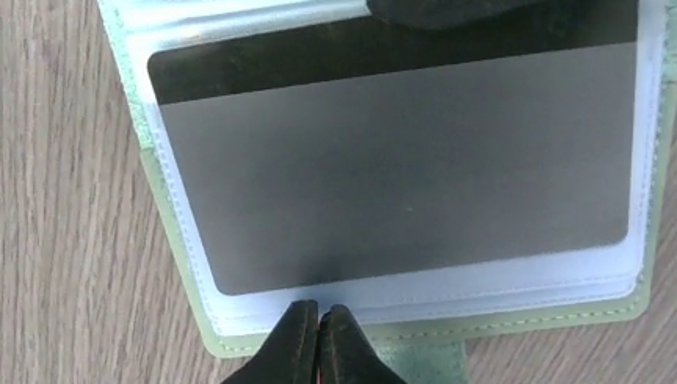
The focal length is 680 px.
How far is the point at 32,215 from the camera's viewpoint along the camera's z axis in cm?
14.9

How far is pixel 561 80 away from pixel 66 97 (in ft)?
0.31

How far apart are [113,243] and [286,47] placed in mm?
64

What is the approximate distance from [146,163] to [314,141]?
0.04 m

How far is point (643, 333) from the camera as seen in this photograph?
0.539ft

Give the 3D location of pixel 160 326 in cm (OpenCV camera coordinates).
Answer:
(-4.4, 3.3, 16.4)

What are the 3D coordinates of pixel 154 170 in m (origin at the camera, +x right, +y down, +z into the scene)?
(-0.038, -0.004, 0.139)

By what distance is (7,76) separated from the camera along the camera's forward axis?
0.13m

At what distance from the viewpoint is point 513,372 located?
17.1 centimetres

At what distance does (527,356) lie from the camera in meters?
0.17

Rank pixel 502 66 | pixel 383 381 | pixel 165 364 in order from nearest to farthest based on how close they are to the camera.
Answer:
pixel 383 381, pixel 502 66, pixel 165 364

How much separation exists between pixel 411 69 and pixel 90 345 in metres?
0.11

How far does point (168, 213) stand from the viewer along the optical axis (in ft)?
0.47

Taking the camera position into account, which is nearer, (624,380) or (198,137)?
(198,137)

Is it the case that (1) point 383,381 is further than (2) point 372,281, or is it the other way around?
(2) point 372,281

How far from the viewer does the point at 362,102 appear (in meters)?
0.13

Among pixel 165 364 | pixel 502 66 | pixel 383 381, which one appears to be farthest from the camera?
pixel 165 364

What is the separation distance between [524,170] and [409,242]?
27 mm

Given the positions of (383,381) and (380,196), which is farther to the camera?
(380,196)

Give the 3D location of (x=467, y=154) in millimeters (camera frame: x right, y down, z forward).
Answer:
(25, -7, 131)

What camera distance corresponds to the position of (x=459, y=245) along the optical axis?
0.14 metres

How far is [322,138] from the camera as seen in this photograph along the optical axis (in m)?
0.13
